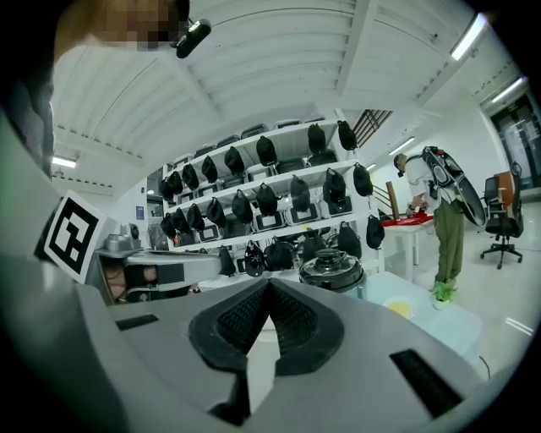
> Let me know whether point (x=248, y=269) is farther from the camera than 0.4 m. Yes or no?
yes
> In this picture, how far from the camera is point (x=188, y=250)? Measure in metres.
1.090 m
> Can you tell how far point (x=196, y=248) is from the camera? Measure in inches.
42.5 in
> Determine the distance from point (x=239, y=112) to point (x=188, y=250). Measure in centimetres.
191.7 cm
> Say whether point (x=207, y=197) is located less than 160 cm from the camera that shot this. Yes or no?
yes
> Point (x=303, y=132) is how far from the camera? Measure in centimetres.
102.1 cm
